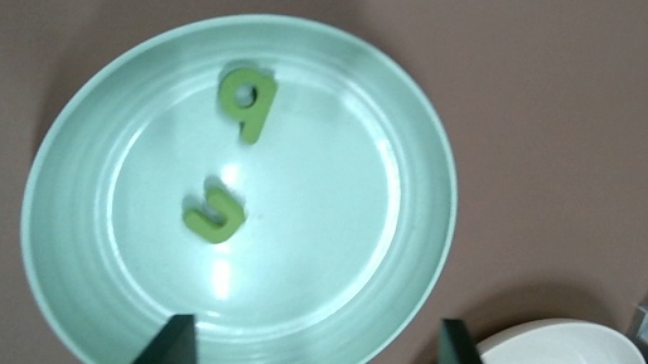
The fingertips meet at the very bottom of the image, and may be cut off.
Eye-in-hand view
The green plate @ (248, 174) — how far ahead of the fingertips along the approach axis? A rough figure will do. 8 cm
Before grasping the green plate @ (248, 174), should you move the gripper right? no
